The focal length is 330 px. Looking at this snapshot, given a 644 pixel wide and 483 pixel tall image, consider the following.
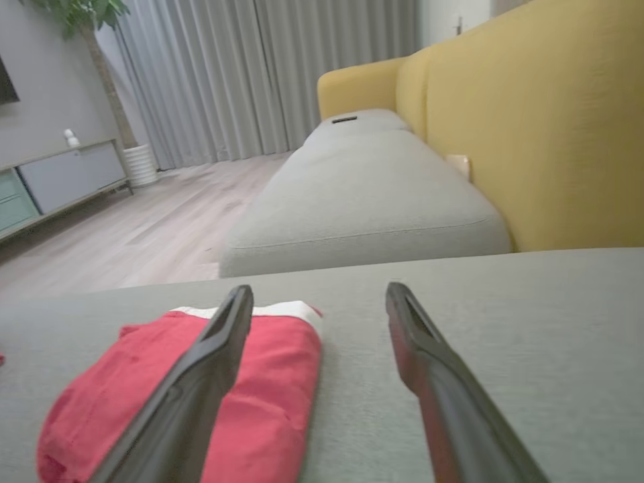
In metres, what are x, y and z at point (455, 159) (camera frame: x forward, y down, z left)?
(0.936, -0.224, -0.365)

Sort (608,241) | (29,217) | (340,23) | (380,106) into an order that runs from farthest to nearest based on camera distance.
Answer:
(340,23), (380,106), (29,217), (608,241)

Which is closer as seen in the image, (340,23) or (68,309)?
(68,309)

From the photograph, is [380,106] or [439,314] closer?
[439,314]

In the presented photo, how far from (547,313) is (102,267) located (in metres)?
1.770

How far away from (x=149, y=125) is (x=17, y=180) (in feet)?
6.835

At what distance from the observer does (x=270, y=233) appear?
0.650 meters

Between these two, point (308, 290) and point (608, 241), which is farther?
point (608, 241)

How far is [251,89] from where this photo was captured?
11.708ft

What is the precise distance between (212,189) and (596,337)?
2.699m

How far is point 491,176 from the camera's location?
72.5cm

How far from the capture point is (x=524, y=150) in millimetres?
578

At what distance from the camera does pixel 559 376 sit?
0.721ft

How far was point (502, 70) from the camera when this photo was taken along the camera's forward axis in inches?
25.83

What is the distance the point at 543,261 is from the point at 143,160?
3.552m

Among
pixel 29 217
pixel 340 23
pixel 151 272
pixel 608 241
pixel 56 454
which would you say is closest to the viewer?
pixel 56 454

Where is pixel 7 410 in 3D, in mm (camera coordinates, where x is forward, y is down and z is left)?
(261, 146, 275)

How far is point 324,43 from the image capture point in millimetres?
3345

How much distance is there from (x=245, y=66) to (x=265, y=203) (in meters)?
3.263

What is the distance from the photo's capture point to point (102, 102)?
320.9cm

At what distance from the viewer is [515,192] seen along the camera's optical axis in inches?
24.14

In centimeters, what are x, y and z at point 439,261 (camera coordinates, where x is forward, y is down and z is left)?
(41.6, 2.5, -14.6)

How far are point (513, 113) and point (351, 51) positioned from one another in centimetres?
317.7
